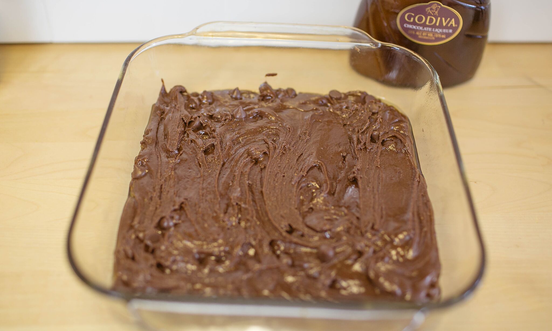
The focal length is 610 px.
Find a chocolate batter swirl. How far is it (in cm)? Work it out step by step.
Pixel: (277, 199)
Edges: (129, 193), (431, 211)
Span in the image = √((431 - 129)² + (211 - 193)²) = 303 px
Physical span ≈ 19.5 cm
Distance from the camera = focal length · physical span / span in the image = 610 · 19.5 / 303 = 39.3 cm
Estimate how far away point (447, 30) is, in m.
0.467
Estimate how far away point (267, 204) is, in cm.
38.9
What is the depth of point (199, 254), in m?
0.363
